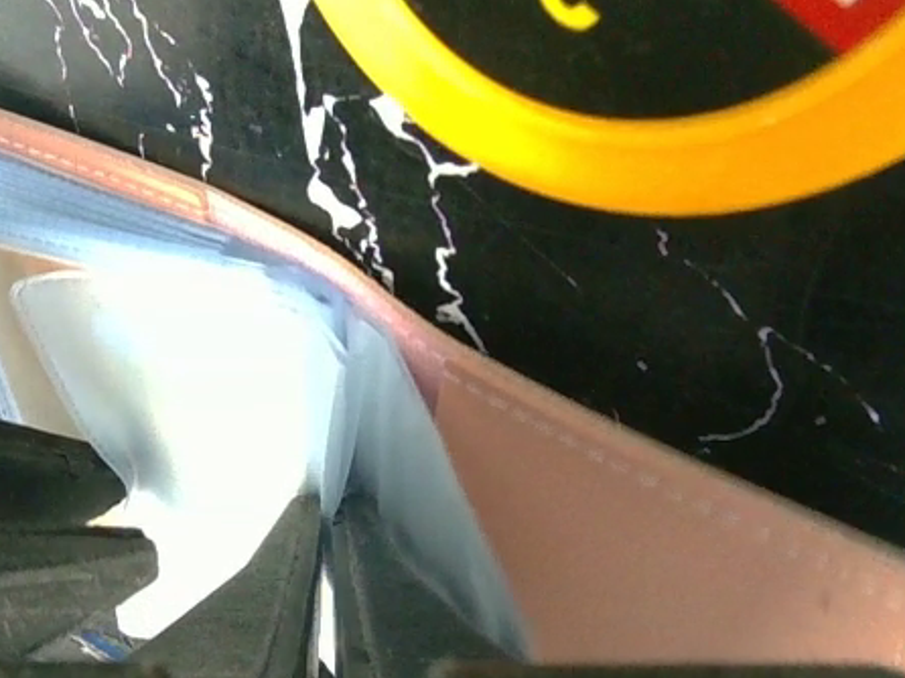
Would the yellow tape measure seen at 774,137 sit on the left once the photo is rotated through 180 degrees?
1: yes
2: no
1
Suppose one were moved onto the camera's line of sight to the other, both keeping their distances. Which of the yellow tape measure seen at 774,137 or the whitish card seen at 185,380 would be blocked?
1: the yellow tape measure
2: the whitish card
2
Suppose the whitish card seen at 185,380 and the yellow tape measure seen at 774,137 trade spots. Would the whitish card seen at 185,380 then be the one farther left in the image?
1: yes
2: no
2
If you stood in front of the camera looking at it, would the whitish card seen at 185,380 be on your left?
1: yes
2: no
2
